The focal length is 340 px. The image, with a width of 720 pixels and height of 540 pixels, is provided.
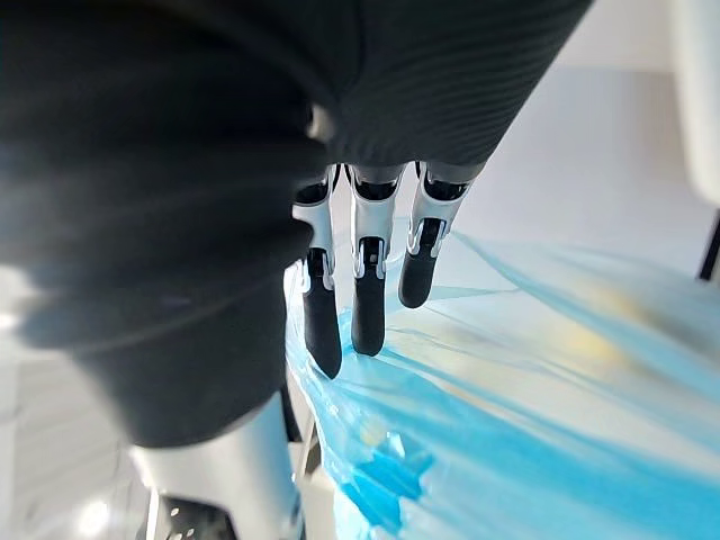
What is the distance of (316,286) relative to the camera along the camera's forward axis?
0.144m

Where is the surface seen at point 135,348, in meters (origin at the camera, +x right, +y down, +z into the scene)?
(-0.034, 0.010, 0.054)

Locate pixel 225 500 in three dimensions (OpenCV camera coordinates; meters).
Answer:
(-0.027, 0.046, 0.072)

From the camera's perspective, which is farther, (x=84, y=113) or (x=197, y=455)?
(x=197, y=455)

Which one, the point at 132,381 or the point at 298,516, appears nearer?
the point at 132,381

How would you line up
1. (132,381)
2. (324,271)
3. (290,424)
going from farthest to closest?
(324,271) → (290,424) → (132,381)

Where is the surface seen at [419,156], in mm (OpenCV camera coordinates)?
(15, -29, 76)

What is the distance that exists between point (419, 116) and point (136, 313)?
57 mm

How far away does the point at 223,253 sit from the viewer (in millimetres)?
54

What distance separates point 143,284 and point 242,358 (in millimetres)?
22

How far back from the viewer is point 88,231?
45 mm

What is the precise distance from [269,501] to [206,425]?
28mm

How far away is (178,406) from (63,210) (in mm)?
37

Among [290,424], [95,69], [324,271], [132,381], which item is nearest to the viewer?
[95,69]

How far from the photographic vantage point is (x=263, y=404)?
0.071m

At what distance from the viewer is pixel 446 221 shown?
5.36 inches

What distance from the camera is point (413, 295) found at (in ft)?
0.544

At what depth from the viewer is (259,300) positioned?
0.063 m

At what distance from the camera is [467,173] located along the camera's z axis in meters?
0.101

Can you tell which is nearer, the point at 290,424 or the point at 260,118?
the point at 260,118

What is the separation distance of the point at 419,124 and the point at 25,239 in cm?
6.4

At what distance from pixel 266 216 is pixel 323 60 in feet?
0.079

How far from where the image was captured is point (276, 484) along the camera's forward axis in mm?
78
